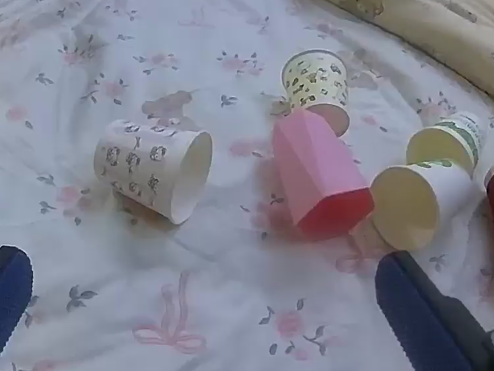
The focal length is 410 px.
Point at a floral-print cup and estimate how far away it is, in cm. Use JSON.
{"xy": [158, 166], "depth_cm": 27.6}
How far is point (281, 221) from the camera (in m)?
0.322
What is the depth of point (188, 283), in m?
0.276
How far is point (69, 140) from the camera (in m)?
0.358
